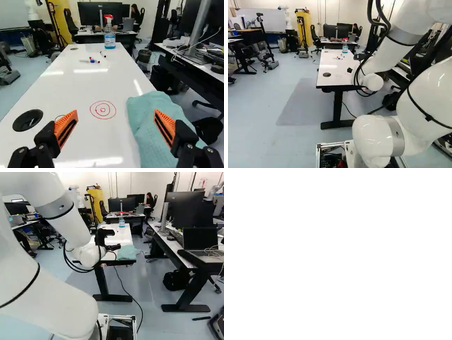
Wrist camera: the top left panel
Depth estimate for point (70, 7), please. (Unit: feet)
13.3

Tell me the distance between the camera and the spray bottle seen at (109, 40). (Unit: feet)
3.1

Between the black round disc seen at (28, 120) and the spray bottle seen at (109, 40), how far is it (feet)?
2.8

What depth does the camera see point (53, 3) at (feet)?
10.1

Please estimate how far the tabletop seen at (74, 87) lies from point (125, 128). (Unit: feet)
1.0

